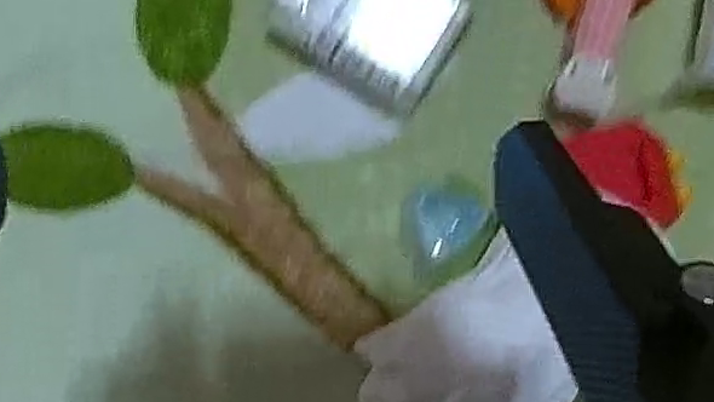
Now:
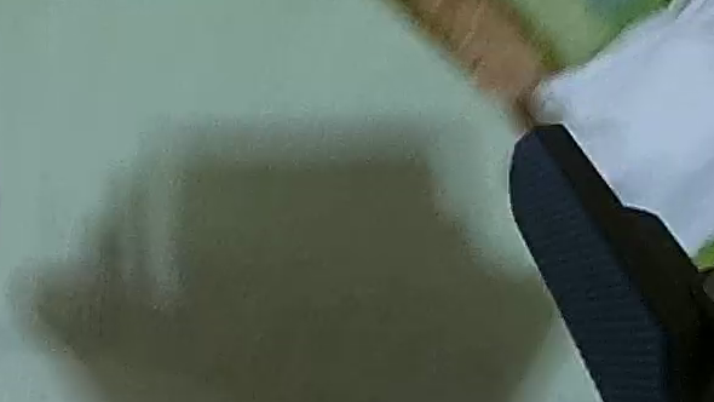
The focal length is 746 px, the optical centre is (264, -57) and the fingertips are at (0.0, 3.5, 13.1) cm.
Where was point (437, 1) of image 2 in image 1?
[294, 275]
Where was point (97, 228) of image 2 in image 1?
out of view
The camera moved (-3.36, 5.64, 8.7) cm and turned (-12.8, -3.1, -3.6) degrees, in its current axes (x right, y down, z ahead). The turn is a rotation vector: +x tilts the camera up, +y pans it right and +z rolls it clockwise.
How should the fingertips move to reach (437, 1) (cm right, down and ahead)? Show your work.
In image 1: (294, 275)
Lens distortion: significant, but it mostly cancels in the depth
Without the rotation = (294, 275) rotated by (12.8, 3.1, 3.6) degrees = (317, 94)
Shift in x = 317 - 437 = -120 px
Pixels from centre = 317 - 264 = 53 px
Depth = (focal length * move right - pixels from centre * move ahead) / shift = (746 * (-3.36) - 53 * 8.7) / (-120) = (-2506.56 - 461.1) / (-120) = -2967.66 / (-120) = 24.7 cm
Right of the camera ~ 5.9 cm
Down from the camera ~ 2.0 cm
From the fingertips = (right, down, depth) - fingertips = (5.9, 2.0, 24.7) - (0.0, 3.5, 13.1) = (5.9, -1.5, 11.6) cm
Between the fingers? no
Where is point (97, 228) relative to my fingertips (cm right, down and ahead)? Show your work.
In image 1: out of view, so can't triangulate
Depth ~ 25.6 cm
Right of the camera ~ -6.2 cm
Down from the camera ~ 10.5 cm
From the fingertips = (right, down, depth) - fingertips = (-6.2, 10.5, 25.6) - (0.0, 3.5, 13.1) = (-6.2, 7.0, 12.5) cm
Between the fingers? no
